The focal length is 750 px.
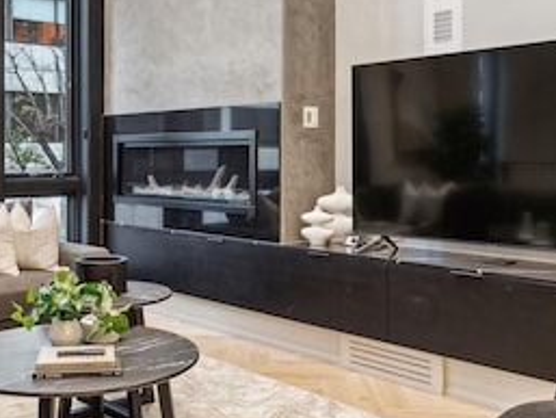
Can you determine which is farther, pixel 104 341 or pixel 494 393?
pixel 494 393

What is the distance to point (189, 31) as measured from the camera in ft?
16.3

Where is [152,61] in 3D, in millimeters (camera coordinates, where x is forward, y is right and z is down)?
(5244, -901, -1055)

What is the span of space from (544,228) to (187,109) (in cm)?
242

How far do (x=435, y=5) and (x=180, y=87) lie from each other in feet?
5.89

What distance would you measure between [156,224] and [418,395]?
7.35 feet

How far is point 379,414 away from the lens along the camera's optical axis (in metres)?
3.48

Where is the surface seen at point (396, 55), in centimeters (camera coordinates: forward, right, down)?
(436, 67, -89)

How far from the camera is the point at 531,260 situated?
3.83 m

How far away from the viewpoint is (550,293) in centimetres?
332

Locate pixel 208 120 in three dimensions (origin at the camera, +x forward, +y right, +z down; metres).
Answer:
(4.83, -0.46, -0.58)

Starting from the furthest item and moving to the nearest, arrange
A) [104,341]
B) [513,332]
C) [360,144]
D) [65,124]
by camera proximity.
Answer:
[65,124], [360,144], [513,332], [104,341]

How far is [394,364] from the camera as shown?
13.0ft

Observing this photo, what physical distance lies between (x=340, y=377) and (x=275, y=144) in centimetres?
135

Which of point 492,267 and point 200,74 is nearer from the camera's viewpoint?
point 492,267

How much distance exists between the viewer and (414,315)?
380 centimetres

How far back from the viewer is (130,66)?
17.8 ft

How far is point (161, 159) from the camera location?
5245 millimetres

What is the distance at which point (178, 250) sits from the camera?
16.6 feet

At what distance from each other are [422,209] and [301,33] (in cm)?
131

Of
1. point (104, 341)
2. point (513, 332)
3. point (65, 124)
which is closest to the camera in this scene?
point (104, 341)

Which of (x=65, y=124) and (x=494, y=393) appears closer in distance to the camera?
(x=494, y=393)

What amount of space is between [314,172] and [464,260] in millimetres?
1069
